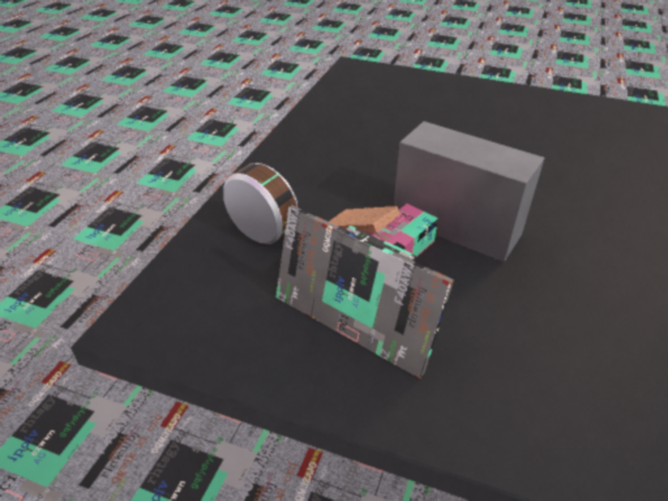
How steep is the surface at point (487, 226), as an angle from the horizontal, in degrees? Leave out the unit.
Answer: 90
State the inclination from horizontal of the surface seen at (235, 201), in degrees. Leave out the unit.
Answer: 90
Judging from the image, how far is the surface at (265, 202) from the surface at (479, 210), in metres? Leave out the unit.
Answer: 0.22
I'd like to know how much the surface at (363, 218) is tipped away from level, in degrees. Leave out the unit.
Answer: 29
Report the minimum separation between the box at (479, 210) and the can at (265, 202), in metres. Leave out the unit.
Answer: 0.12
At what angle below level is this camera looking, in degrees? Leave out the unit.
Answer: 41
